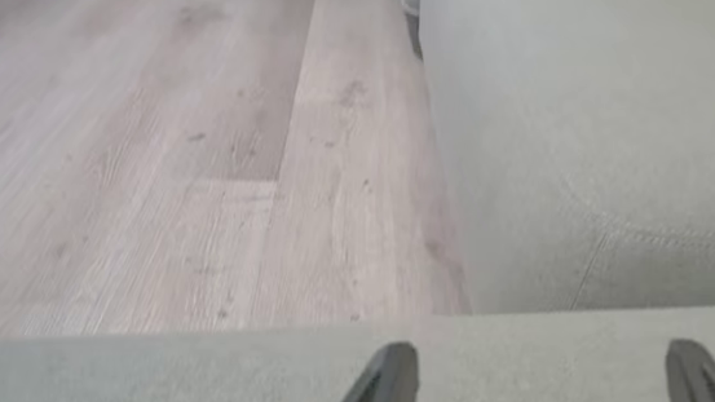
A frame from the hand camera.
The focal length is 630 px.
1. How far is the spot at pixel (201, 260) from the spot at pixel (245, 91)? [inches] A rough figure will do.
about 22 inches
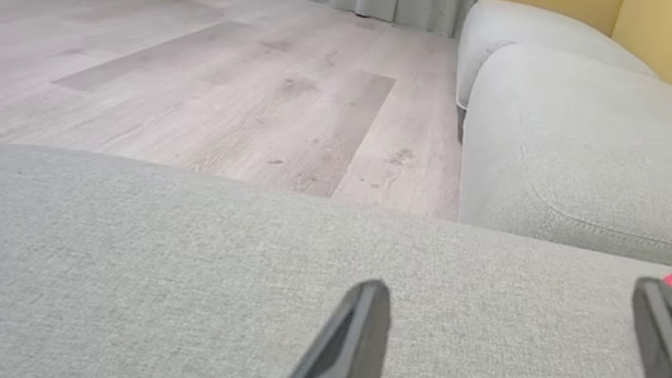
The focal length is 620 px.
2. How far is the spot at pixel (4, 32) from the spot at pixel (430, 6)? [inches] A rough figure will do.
about 88 inches
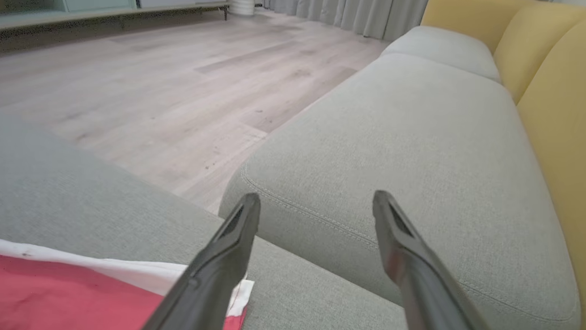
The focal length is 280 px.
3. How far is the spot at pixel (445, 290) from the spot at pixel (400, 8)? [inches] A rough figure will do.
about 137 inches
